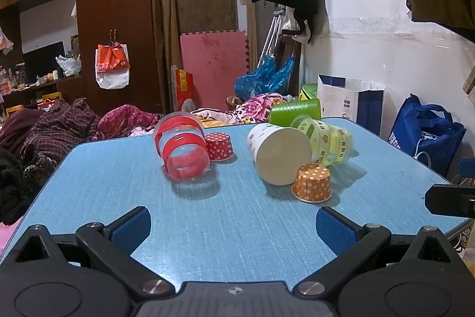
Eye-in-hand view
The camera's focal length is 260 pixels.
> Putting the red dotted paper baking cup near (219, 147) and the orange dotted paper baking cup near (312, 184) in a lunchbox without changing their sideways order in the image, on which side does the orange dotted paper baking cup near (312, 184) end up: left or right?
Right
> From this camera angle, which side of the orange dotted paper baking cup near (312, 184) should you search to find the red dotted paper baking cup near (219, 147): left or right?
Left
